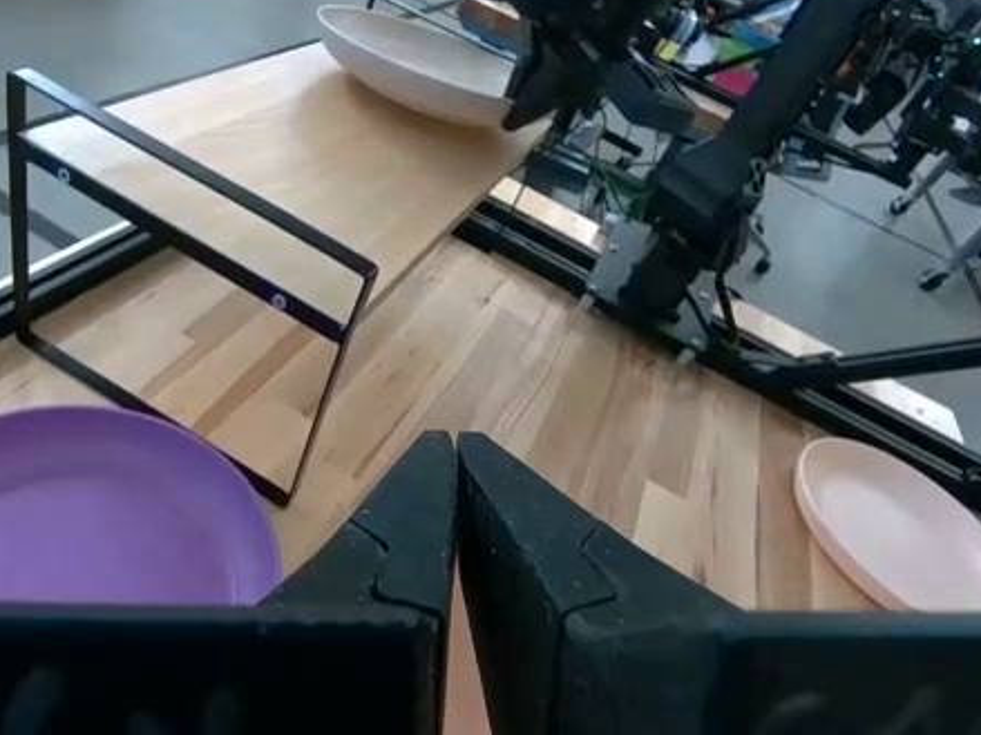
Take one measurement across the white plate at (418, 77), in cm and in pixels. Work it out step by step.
Real size: about 14.1 cm
Opposite edges: (323, 29), (510, 103)
Apparent size = sqrt((510 - 323)^2 + (103 - 29)^2) = 201 px
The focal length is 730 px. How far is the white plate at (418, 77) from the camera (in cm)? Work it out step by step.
Depth = focal length * real size / apparent size = 730 * 14.1 / 201 = 51.2 cm
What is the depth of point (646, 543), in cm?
49.5
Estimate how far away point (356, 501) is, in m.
0.44
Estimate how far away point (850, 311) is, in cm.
296.5
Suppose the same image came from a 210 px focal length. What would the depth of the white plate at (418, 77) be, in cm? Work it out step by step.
Depth = focal length * real size / apparent size = 210 * 14.1 / 201 = 14.7 cm
